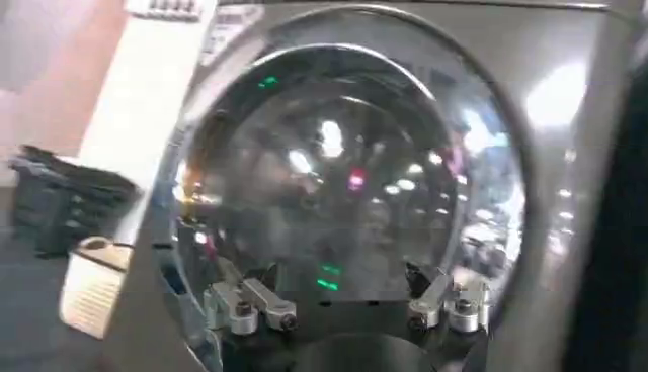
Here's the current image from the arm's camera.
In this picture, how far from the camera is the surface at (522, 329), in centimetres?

That's 40.3 cm.

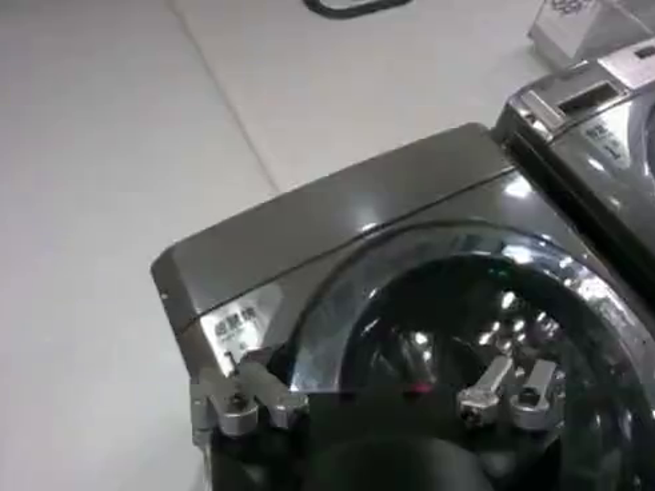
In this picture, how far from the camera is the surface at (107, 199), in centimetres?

That's 169.5 cm.

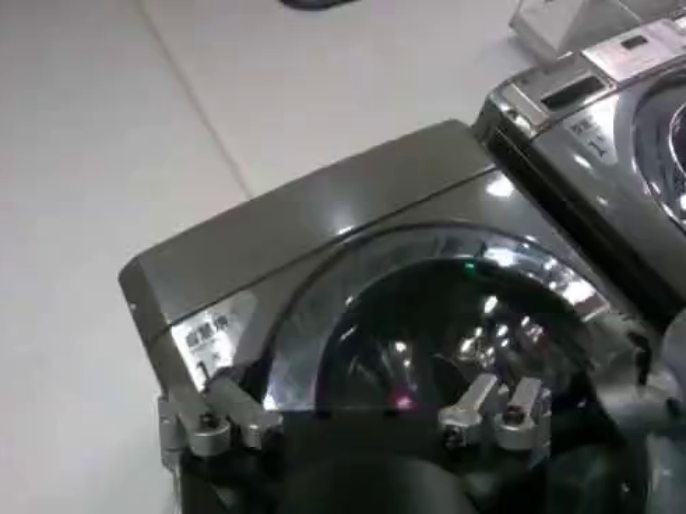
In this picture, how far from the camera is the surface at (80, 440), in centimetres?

That's 124.6 cm.

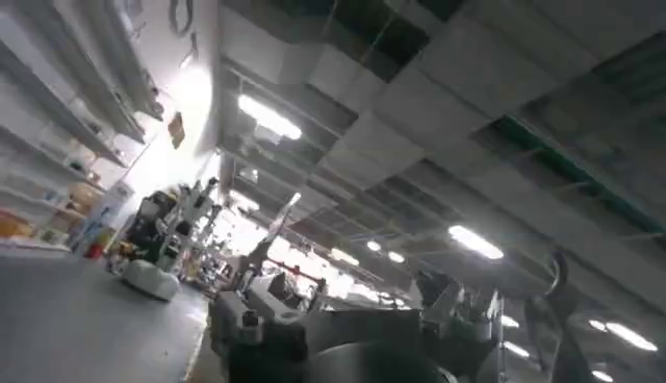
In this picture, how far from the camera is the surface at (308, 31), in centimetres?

That's 415.2 cm.

